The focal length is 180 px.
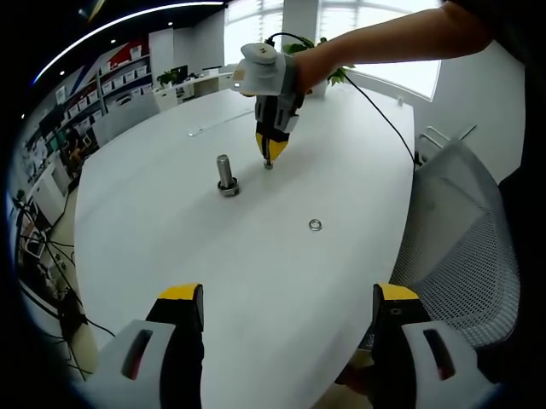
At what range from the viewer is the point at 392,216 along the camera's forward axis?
0.873ft

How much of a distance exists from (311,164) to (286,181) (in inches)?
3.12

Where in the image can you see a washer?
[315, 225]

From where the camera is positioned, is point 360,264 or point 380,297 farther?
point 360,264

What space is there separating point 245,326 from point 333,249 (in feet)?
0.46

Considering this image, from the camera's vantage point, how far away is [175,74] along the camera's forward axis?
5.443 ft

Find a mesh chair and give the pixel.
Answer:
[461, 247]

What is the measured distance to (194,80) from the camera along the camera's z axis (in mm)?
1794

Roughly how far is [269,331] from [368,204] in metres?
0.25

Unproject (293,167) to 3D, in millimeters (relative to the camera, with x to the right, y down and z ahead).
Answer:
(22, -79, 341)

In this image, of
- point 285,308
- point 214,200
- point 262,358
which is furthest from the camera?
point 214,200

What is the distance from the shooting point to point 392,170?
36.5 centimetres

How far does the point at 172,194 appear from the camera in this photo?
0.28 m

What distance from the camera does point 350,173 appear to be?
1.114 ft

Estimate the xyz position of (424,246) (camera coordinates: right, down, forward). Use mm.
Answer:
(223, 60, 215)

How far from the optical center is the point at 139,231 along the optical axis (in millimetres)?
218

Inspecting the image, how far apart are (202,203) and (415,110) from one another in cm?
239.2

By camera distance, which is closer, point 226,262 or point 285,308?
point 285,308

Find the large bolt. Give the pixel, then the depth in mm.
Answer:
(226, 175), 256 mm

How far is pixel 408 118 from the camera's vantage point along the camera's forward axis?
0.81 metres
